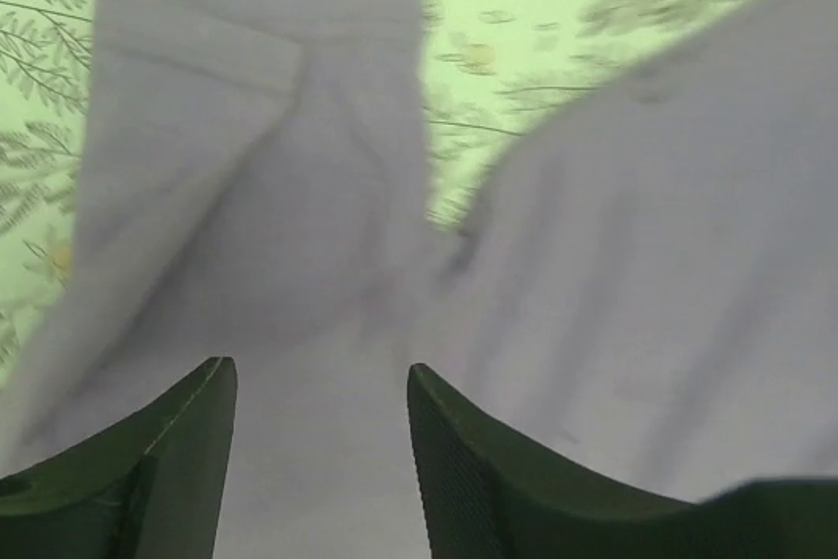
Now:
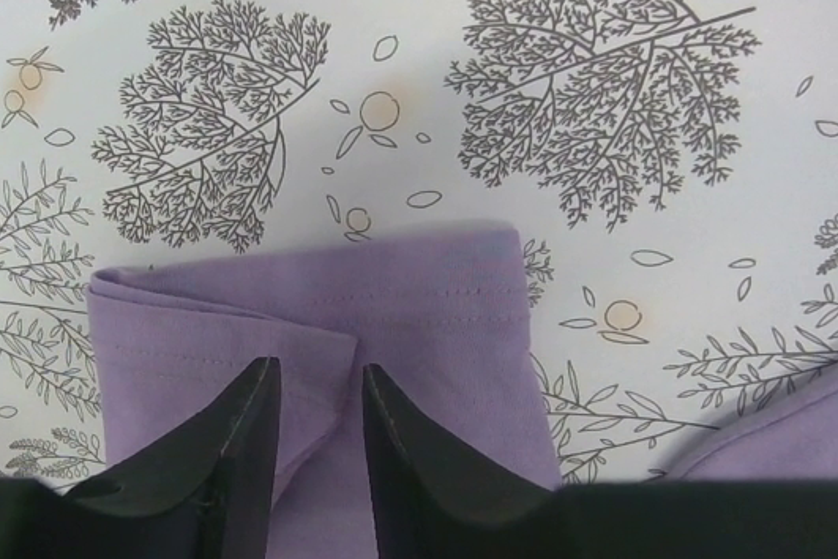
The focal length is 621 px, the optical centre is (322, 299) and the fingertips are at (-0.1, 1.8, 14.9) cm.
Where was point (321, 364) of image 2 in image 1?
[279, 63]
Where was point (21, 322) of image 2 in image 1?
[16, 22]
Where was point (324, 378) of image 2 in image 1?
[280, 72]
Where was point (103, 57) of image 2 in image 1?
out of view
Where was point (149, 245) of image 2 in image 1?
out of view
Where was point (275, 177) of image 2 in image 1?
out of view
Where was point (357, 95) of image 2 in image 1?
out of view
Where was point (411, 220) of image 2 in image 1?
out of view
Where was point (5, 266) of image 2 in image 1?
out of view
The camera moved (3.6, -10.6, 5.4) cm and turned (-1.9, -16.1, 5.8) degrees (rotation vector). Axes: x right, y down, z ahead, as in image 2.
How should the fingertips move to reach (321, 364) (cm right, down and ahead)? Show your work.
Match in image 1: (279, 63)
Lens distortion: small
Corrected for the turn = (279, 63) rotated by (1.9, 16.1, -5.8) degrees = (430, 32)
Parallax in y = 32 - 364 = -332 px
Pixels from centre = 32 - 299 = -267 px
Depth = (focal length * move down - pixels from centre * move ahead) / parallax = (621 * (-10.6) - (-267) * 5.4) / (-332) = (-6582.6 - (-1441.8)) / (-332) = -5140.8 / (-332) = 15.5 cm
Right of the camera = (x - centre x) * depth / focal length = (321 - 322) * 15.5 / 621 = 0.0 cm
Down from the camera = (y - centre y) * depth / focal length = (364 - 299) * 15.5 / 621 = 1.6 cm
Offset = (right, down, depth) - fingertips = (0.0, 1.6, 15.5) - (-0.1, 1.8, 14.9) = (0.1, -0.2, 0.6) cm
Between the fingers? maybe
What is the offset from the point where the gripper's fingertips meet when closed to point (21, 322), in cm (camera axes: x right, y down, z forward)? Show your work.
Match in image 1: (16, 22)
Lens distortion: small
Corrected for the turn = (16, 22) rotated by (1.9, 16.1, -5.8) degrees = (184, 46)
Parallax in y = 46 - 322 = -276 px
Pixels from centre = 46 - 299 = -253 px
Depth = (focal length * move down - pixels from centre * move ahead) / parallax = (621 * (-10.6) - (-253) * 5.4) / (-276) = (-6582.6 - (-1366.2)) / (-276) = -5216.4 / (-276) = 18.9 cm
Right of the camera = (x - centre x) * depth / focal length = (21 - 322) * 18.9 / 621 = -9.2 cm
Down from the camera = (y - centre y) * depth / focal length = (322 - 299) * 18.9 / 621 = 0.7 cm
Offset = (right, down, depth) - fingertips = (-9.2, 0.7, 18.9) - (-0.1, 1.8, 14.9) = (-9.1, -1.1, 4.0) cm
Between the fingers? no
